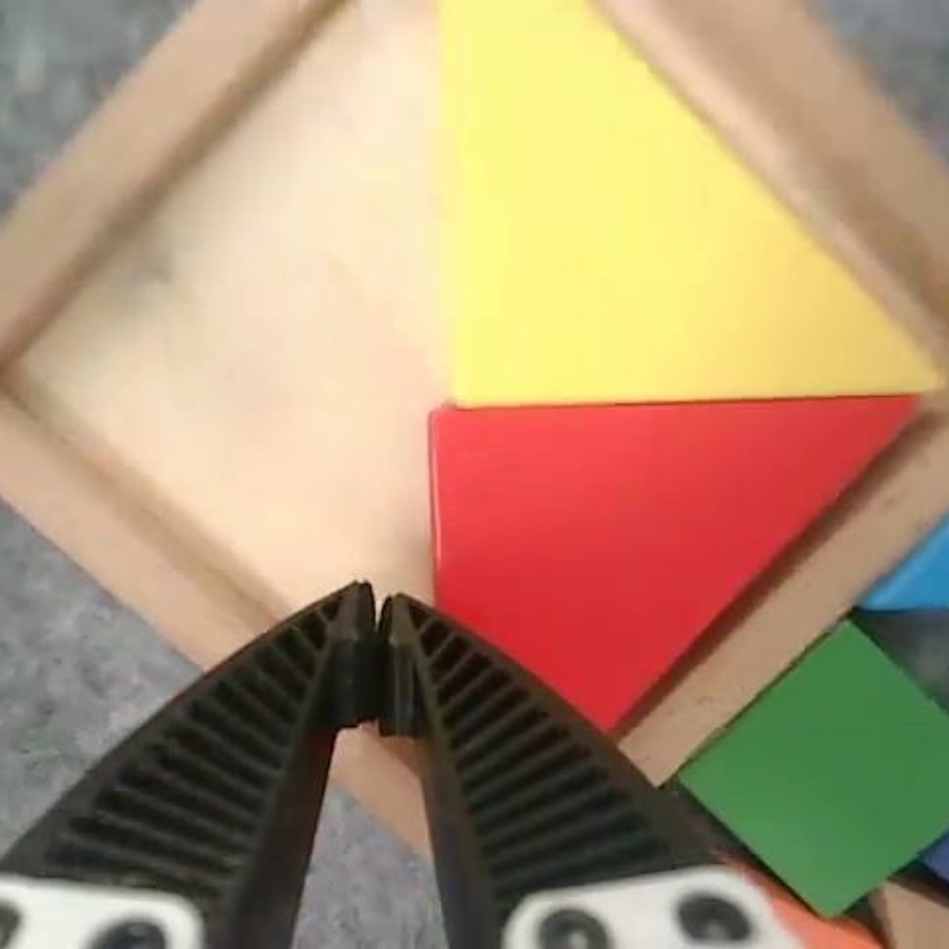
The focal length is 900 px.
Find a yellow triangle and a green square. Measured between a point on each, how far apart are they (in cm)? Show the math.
Yellow triangle: pixel (625, 216), depth ≈ 12.4 cm
Green square: pixel (831, 762), depth ≈ 13.9 cm
Difference in the image plane ≈ 8.7 cm
Depth difference = 13.9 - 12.4 = 1.5 cm
Distance = √(difference in the image plane² + depth difference²) = √(8.7² + 1.5²) = 8.8 cm
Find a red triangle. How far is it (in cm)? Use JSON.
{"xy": [625, 532], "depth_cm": 13.1}
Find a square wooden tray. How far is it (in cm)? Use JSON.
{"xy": [52, 428], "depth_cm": 13.5}
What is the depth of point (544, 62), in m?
0.120
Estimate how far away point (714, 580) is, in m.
0.132
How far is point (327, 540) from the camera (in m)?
0.138
